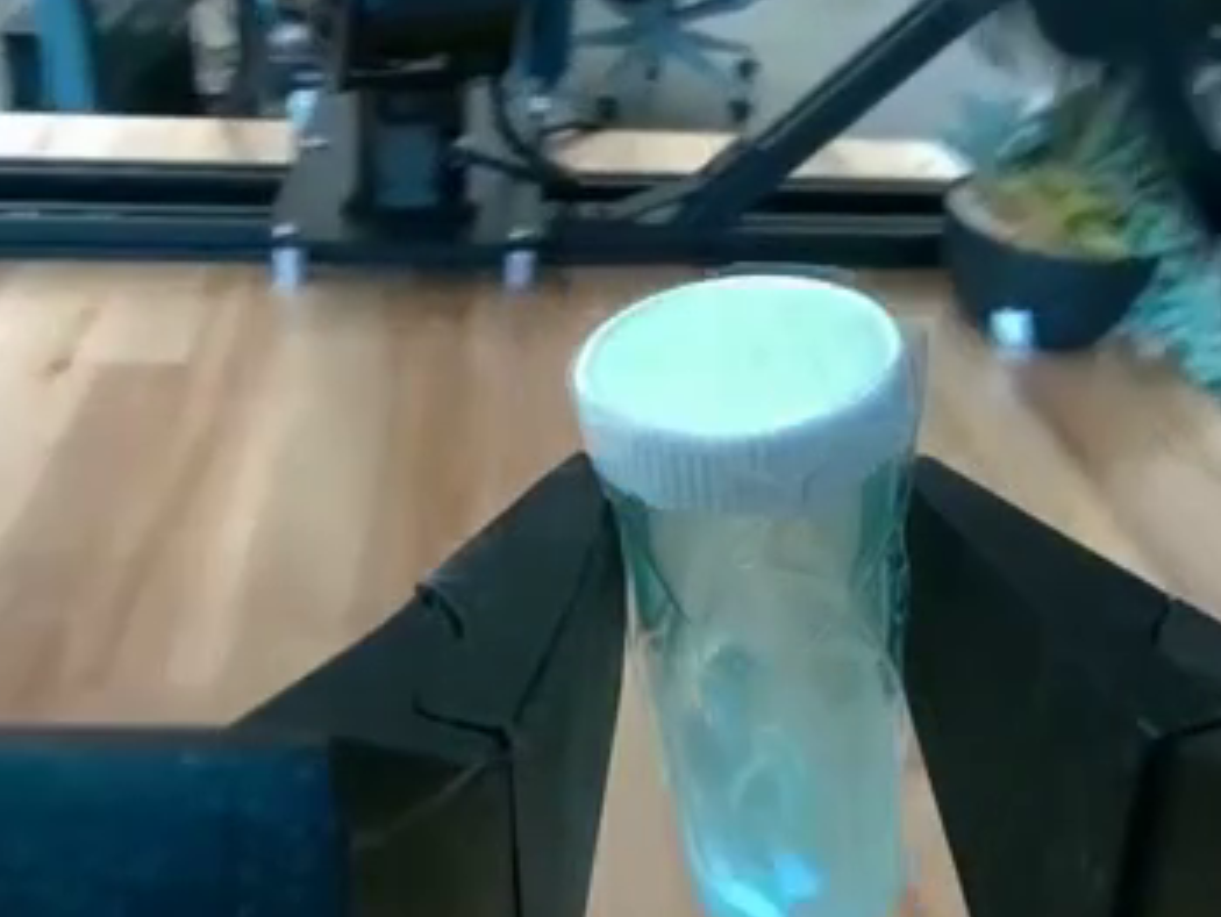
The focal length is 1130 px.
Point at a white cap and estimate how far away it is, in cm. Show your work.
Pixel: (744, 385)
Edge pixels: (573, 395), (919, 395)
Size in pixels = 919 - 573 = 346 px
Physical size ~ 2.9 cm
Distance = focal length * physical size / size in pixels = 1130 * 2.9 / 346 = 9.5 cm
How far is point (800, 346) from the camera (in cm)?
9.8
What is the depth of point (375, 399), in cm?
44.5
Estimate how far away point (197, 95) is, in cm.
218.9
